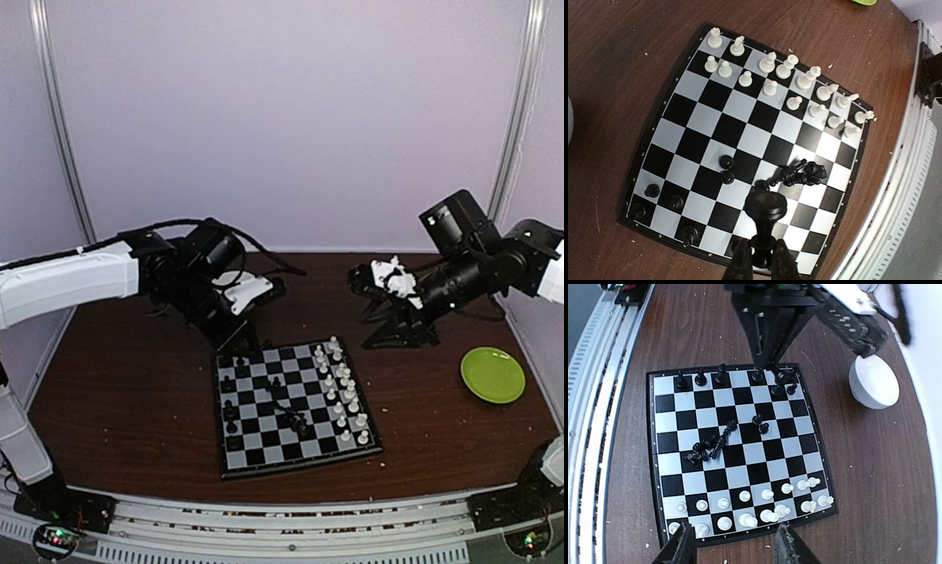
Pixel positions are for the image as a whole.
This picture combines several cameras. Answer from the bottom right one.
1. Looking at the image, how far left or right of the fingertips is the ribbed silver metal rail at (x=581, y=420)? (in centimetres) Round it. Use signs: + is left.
+26
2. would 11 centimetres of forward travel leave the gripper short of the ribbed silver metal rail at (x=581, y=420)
yep
